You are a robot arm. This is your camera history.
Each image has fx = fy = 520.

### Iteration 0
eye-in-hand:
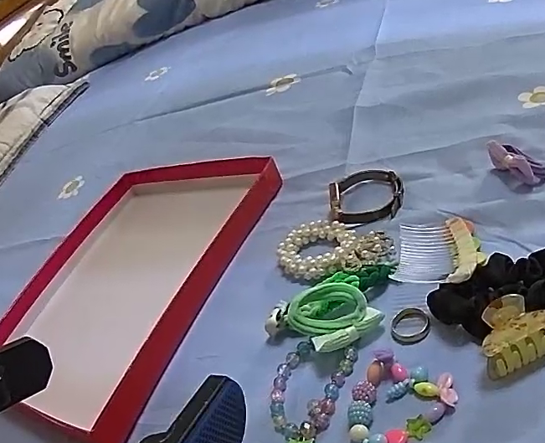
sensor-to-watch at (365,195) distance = 40.8 centimetres

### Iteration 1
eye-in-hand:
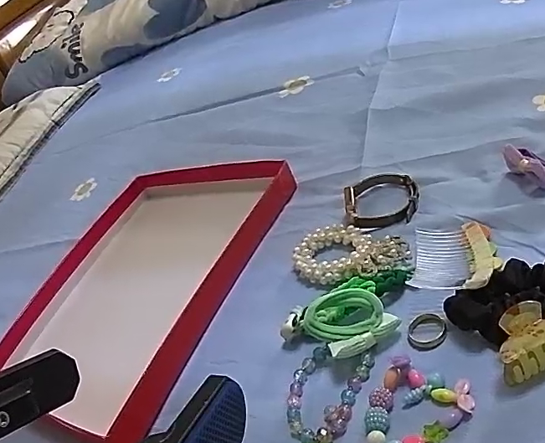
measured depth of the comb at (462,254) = 32.1 centimetres
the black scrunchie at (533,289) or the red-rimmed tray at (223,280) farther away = the red-rimmed tray
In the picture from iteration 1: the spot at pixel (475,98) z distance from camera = 46.4 centimetres

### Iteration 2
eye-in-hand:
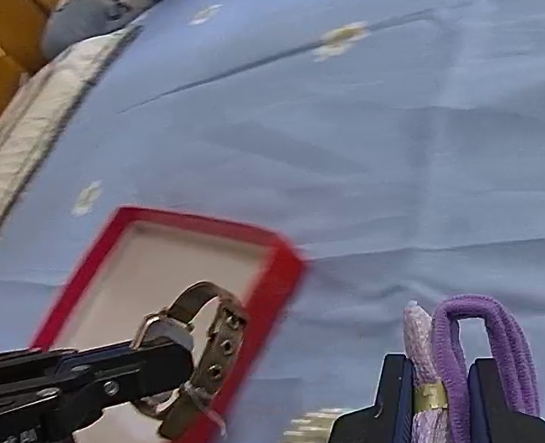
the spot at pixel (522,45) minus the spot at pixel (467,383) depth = 16.4 centimetres
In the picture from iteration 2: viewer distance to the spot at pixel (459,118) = 26.9 centimetres
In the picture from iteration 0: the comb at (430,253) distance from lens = 33.0 centimetres
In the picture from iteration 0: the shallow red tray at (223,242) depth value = 40.1 centimetres
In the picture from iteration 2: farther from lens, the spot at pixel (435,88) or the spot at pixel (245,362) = the spot at pixel (435,88)
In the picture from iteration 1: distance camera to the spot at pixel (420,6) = 71.0 centimetres
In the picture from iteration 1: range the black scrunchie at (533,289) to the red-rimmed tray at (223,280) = 22.1 centimetres
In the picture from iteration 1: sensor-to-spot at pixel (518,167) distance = 35.5 centimetres
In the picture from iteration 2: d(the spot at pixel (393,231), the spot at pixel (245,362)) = 9.9 centimetres
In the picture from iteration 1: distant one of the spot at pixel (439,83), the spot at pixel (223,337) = the spot at pixel (439,83)
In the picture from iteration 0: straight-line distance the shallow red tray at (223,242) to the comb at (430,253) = 15.9 centimetres
